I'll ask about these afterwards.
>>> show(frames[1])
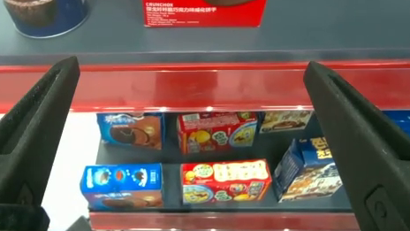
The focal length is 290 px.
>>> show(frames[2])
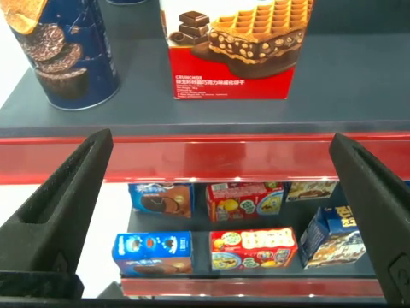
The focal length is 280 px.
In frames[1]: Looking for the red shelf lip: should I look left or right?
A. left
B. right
B
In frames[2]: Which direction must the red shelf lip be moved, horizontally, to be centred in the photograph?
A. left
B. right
B
